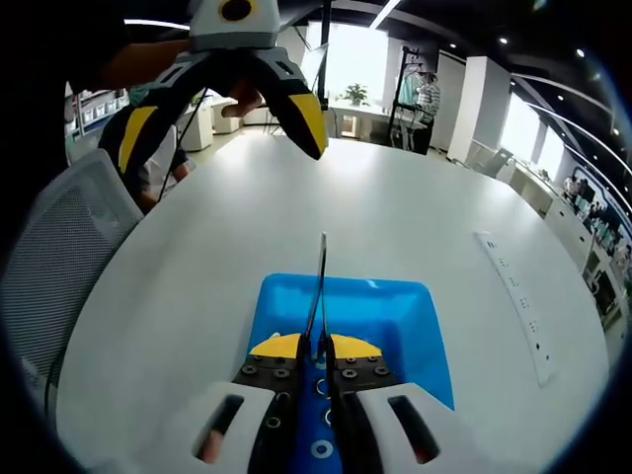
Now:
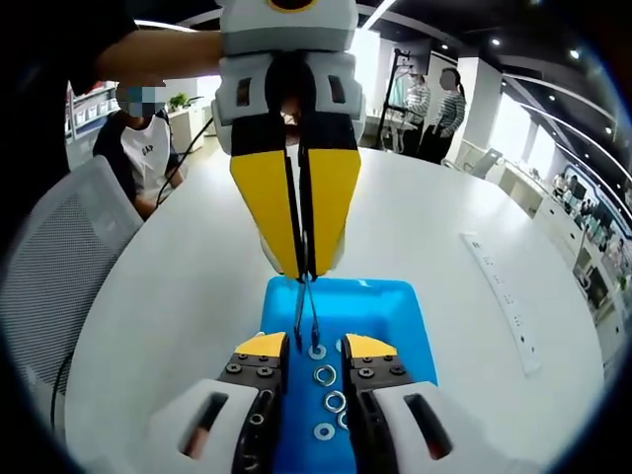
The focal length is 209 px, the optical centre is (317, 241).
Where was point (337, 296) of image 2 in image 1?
[345, 298]
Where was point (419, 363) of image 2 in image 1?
[433, 372]
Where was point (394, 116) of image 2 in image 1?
[404, 114]
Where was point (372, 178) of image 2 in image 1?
[383, 174]
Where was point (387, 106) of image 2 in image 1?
[397, 104]
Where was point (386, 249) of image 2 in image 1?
[398, 247]
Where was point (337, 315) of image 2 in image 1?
[345, 318]
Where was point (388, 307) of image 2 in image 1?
[401, 311]
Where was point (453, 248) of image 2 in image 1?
[467, 247]
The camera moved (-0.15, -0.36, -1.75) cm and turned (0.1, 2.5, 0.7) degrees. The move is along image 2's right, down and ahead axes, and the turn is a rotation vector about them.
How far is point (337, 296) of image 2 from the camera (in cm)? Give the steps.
Match in image 1: (345, 298)
Lens distortion: small
Without the rotation = (345, 298) rotated by (-0.1, -2.5, -0.7) degrees = (336, 298)
Shift in y = 298 - 296 = 2 px, too small to triangulate
Estimated depth ≈ 17.0 cm
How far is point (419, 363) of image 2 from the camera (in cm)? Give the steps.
Match in image 1: (433, 372)
Lens distortion: too large to triangulate
Estimated depth ≈ 12.4 cm
